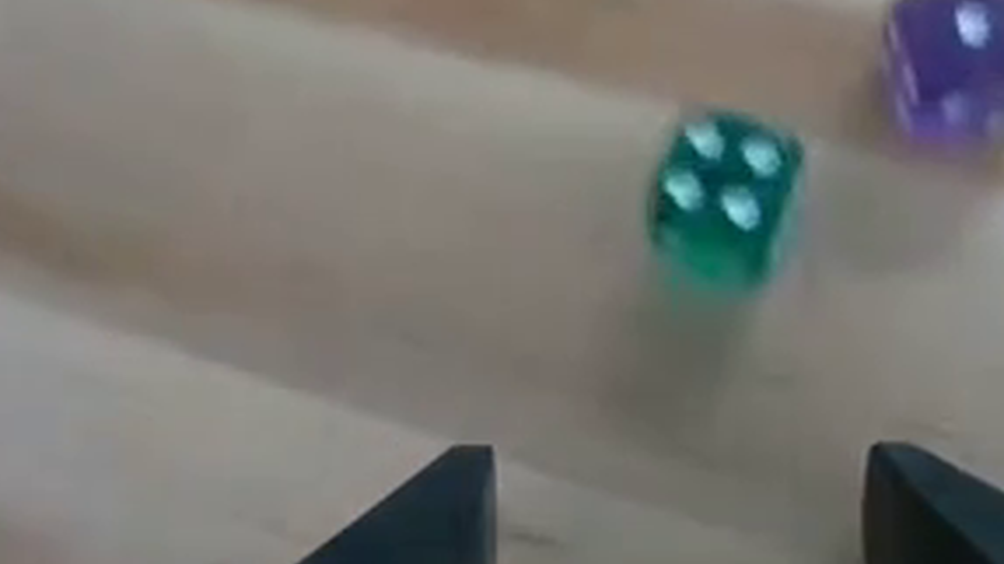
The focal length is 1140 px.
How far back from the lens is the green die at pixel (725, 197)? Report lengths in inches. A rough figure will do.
5 inches
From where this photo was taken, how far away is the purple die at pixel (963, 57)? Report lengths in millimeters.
122 millimeters
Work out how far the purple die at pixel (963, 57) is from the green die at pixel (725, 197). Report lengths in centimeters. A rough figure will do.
3 centimeters
